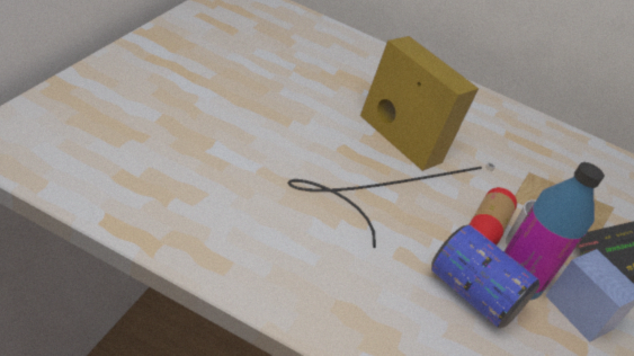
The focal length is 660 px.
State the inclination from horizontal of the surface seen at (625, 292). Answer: 0°.
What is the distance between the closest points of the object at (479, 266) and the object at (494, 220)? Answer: 0.005 m.
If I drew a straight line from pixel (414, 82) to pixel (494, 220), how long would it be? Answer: 0.229 m.
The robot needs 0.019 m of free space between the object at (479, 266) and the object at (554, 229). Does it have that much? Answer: No.
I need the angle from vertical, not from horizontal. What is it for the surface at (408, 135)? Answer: 0°.
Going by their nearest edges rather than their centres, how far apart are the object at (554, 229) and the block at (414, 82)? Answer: 0.181 m.
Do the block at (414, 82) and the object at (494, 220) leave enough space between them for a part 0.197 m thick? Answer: No.
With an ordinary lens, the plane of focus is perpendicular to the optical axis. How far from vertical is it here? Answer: 39°.
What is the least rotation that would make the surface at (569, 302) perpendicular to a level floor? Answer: 0°.
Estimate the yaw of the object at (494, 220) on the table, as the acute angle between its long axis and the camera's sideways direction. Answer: 60°.
